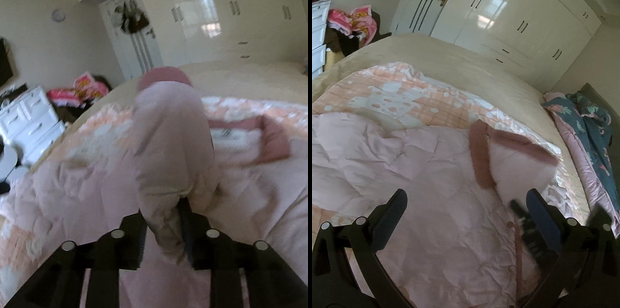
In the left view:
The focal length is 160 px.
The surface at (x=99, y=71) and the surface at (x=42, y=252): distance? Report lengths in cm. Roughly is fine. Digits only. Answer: 279
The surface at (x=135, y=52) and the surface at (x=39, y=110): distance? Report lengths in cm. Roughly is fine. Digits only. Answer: 219
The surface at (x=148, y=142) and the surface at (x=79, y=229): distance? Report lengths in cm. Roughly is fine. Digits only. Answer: 18
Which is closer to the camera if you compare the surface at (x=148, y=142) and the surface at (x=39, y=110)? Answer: surface at (x=148, y=142)
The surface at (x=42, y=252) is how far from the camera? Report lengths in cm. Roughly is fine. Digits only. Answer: 17
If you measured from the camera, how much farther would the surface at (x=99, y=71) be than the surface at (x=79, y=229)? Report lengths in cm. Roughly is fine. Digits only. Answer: 219
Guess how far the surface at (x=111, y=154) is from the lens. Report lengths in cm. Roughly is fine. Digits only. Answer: 32
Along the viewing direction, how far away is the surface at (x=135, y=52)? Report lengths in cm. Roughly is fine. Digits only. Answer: 261
